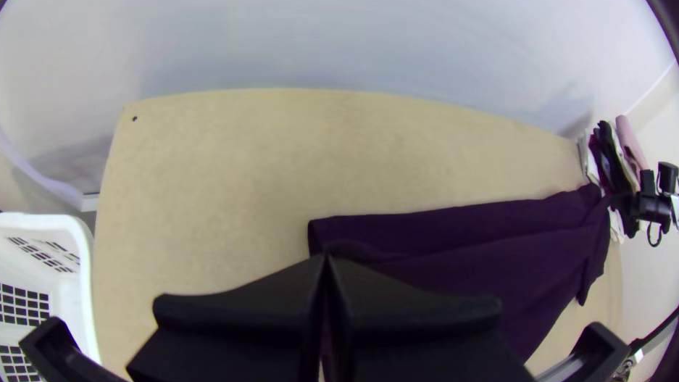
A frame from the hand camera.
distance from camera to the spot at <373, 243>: 206 millimeters
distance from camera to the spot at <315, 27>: 257 millimeters
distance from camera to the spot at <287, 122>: 234 millimeters
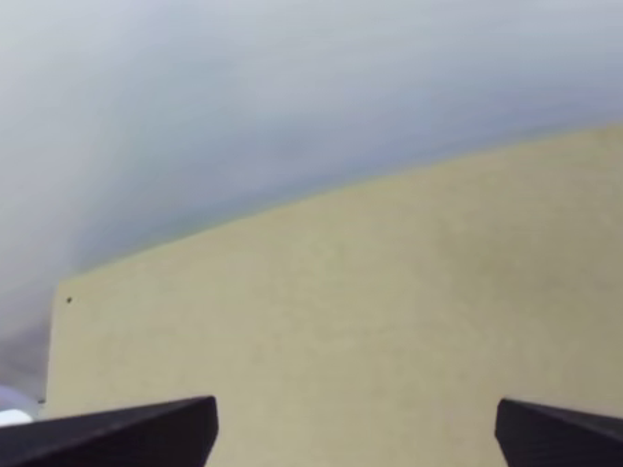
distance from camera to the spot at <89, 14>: 329 millimeters
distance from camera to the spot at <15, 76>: 346 millimeters
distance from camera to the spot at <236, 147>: 473 millimeters
